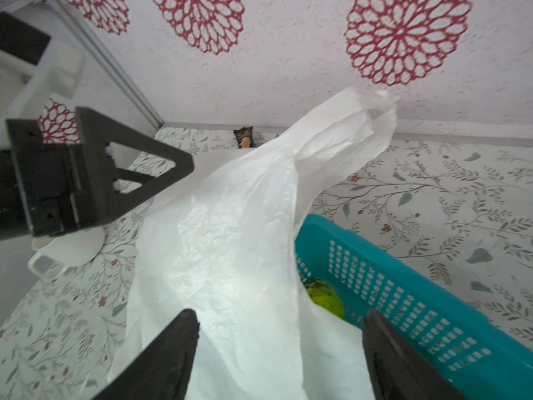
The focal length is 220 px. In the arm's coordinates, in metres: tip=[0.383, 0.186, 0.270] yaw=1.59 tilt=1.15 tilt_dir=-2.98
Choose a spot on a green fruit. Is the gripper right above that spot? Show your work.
Green fruit: pixel (325, 297)
Spot straight below the gripper: (339, 367)
Offset right in the image ~ -0.002 m
Offset up in the image ~ 0.061 m
Image right, in the arm's axes = (cos(yaw), sin(yaw)) = (cos(1.59), sin(1.59)) = (-0.019, 1.000)
Image up, in the arm's axes = (-sin(yaw), cos(yaw)) = (-1.000, -0.019)
Move = offset right * image right + offset up * image up = -0.002 * (-0.019, 1.000) + 0.061 * (-1.000, -0.019) = (-0.061, -0.003) m
Target = tip + move = (0.383, 0.186) + (-0.061, -0.003) = (0.322, 0.183) m
Length of the move = sqrt((-0.061)**2 + (-0.003)**2) = 0.061 m
Lined up (within 0.02 m)? 0.061 >= 0.02, so no
